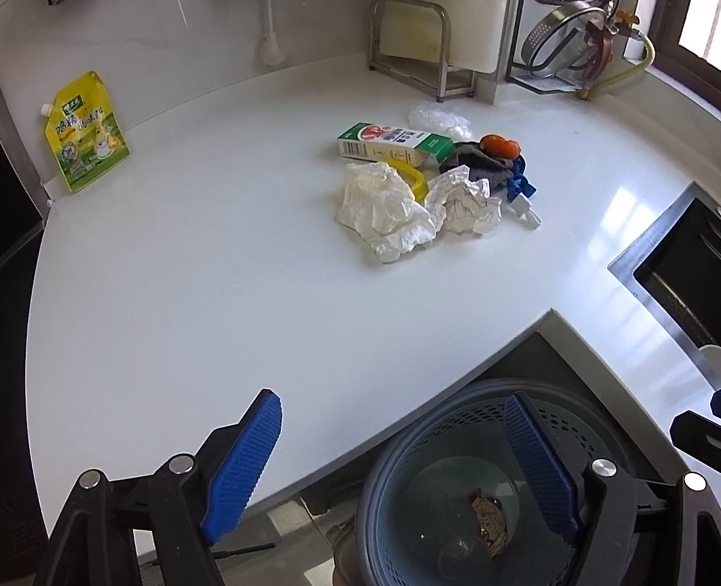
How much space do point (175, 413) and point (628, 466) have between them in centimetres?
39.0

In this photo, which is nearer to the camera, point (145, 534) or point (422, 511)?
point (145, 534)

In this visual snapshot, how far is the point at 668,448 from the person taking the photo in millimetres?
177

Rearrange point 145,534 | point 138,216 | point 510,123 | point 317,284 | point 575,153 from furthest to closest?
point 510,123, point 575,153, point 138,216, point 317,284, point 145,534

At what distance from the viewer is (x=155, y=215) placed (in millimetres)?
358

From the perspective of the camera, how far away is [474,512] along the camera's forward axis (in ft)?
1.389

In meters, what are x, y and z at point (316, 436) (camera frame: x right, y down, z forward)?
(-0.030, 0.092, 0.211)

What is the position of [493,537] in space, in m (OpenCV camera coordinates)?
(0.185, 0.358, 0.390)

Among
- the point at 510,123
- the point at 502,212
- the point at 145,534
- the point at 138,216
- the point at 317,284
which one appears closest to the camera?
the point at 145,534

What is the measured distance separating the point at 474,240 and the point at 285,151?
264mm

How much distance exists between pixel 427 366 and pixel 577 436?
0.671 ft

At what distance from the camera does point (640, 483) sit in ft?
0.190

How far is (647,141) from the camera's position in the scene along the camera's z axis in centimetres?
47.9

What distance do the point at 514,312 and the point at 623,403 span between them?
0.127m

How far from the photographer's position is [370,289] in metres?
0.279

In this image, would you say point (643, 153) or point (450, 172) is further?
point (643, 153)

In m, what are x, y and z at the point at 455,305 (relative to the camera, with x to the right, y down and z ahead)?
(0.074, 0.009, 0.266)

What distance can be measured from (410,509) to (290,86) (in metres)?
0.738

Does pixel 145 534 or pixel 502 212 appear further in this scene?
pixel 502 212

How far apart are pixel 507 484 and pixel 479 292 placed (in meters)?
0.364

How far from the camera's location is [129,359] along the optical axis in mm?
247

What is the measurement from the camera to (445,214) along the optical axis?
305mm

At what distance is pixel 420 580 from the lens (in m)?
0.296
